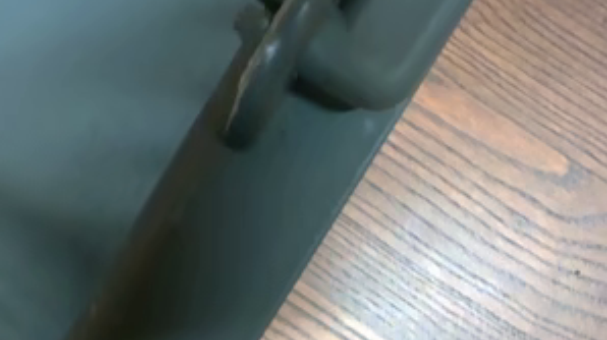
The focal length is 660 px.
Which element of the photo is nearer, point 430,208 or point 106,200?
point 106,200

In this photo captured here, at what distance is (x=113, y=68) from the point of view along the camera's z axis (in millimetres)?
313

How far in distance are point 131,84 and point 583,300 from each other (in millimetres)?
243

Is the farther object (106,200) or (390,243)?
(390,243)

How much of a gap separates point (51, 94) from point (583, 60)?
0.258 m

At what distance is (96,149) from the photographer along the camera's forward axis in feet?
1.020

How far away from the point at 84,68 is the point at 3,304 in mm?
122

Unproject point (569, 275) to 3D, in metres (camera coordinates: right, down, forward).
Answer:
(0.128, 0.053, 0.342)

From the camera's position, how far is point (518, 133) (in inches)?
13.61

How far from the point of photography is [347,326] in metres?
0.334

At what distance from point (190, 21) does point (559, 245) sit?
0.685ft

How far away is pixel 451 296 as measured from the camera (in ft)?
1.108

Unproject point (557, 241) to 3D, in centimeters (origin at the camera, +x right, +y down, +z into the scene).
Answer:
(12.1, 3.6, 34.3)

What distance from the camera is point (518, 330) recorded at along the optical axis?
0.339 meters

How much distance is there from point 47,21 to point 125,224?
10.5 cm

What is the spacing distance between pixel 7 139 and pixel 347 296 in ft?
0.607

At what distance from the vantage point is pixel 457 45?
347 millimetres

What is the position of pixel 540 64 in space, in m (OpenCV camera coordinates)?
(0.113, -0.050, 0.349)

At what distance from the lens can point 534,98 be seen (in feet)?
1.140

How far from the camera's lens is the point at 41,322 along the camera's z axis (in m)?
0.305
